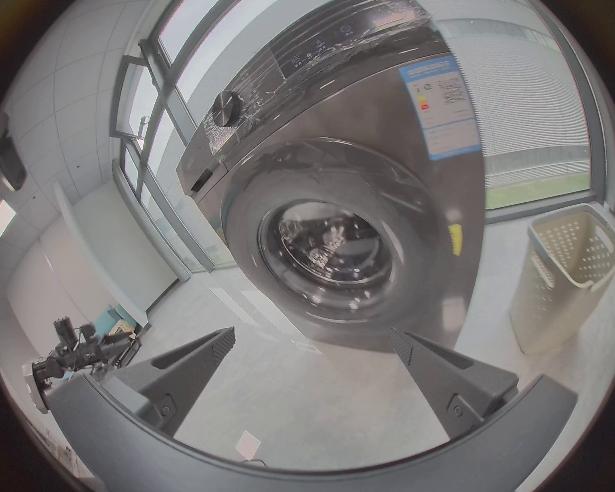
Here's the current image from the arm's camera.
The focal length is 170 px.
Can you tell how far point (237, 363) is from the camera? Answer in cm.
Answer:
75.5 cm
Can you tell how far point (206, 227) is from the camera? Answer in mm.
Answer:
1888 mm
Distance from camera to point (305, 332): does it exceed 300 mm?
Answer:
yep
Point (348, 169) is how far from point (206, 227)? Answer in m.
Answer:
2.139 m
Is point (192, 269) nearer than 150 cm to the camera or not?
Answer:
nope
